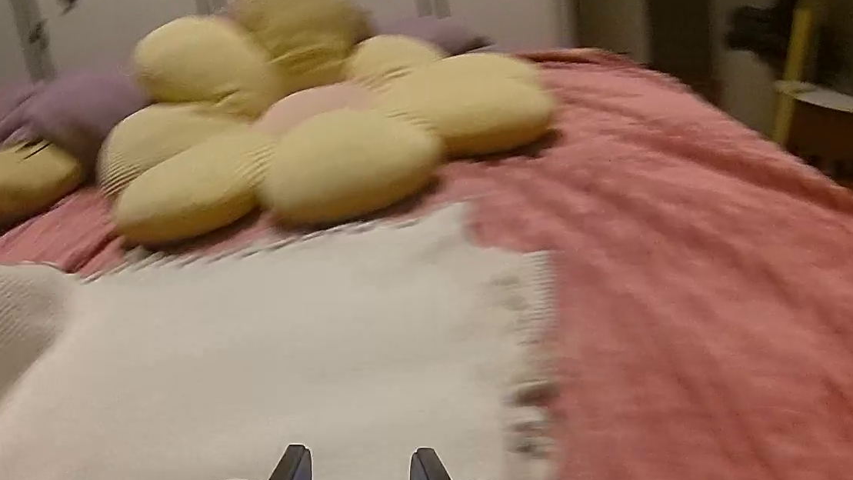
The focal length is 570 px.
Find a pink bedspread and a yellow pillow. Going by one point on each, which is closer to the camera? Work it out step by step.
Pink bedspread: pixel (763, 342), depth ≈ 22.4 cm
Yellow pillow: pixel (344, 165), depth ≈ 43.1 cm
Depths: 22.4 < 43.1
Closer to the camera: pink bedspread
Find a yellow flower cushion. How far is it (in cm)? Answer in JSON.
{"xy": [203, 189], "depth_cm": 46.9}
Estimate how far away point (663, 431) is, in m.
0.200
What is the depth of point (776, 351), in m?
0.217
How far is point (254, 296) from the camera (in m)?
0.346
